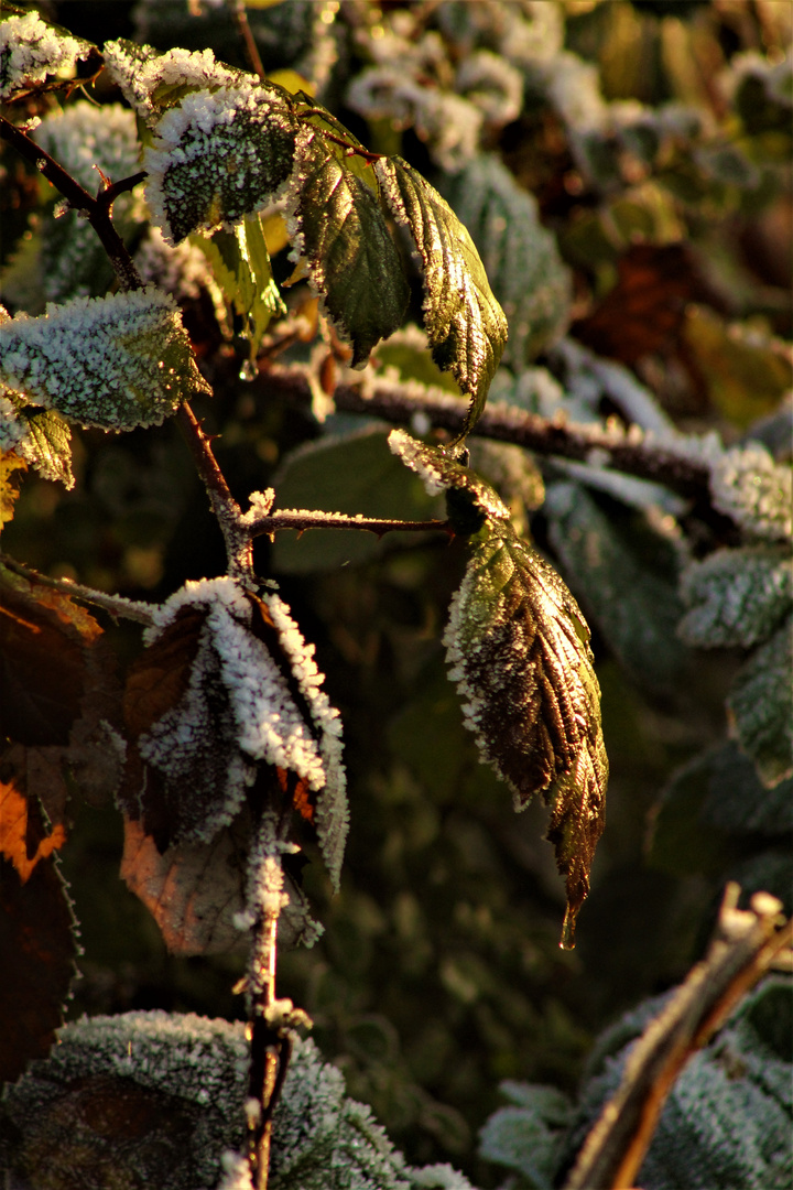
<question>Guess how far the frost-covered leaf at (524, 670) is from the lens. Give it in millimeters. Return JSON.</question>
<answer>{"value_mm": 177}</answer>
<question>If I'm looking through this camera, how far away is the brown withered leaf at (181, 737)? Give it in millimeters. Return JSON.</question>
<answer>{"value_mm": 175}</answer>
<question>For this image, is the camera closer to the bramble branch at (510, 429) or not, when compared with point (203, 731)? Return JSON.</question>
<answer>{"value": false}</answer>
<question>Depth of the plant stem at (339, 522) from the viewer? Give it in millimeters. Return JSON.</question>
<answer>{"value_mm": 178}</answer>
<question>What is the distance between the bramble branch at (510, 429) and point (278, 1018), measured point to point? Give it in millimeters. Return JSON.</question>
<answer>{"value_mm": 128}</answer>
<question>How far is the plant stem at (339, 522) away from the brown withered leaf at (181, 737)? Give it in millimeters. Return JSON.</question>
<answer>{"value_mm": 33}</answer>
